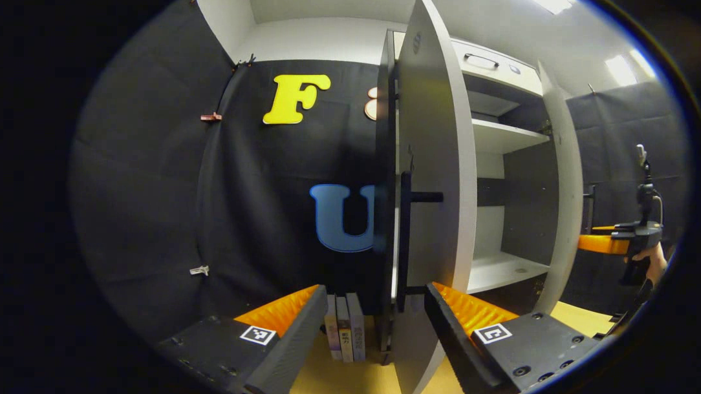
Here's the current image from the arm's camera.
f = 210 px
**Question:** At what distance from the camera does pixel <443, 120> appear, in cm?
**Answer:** Around 16.0 centimeters

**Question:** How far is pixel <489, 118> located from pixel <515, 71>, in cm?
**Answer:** Around 28.6 centimeters

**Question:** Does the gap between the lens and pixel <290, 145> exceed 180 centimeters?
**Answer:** No

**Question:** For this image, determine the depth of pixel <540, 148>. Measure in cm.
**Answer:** Around 43.5 centimeters

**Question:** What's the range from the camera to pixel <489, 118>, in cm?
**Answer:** Around 64.0 centimeters

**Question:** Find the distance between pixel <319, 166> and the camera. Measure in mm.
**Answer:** Around 810 millimeters

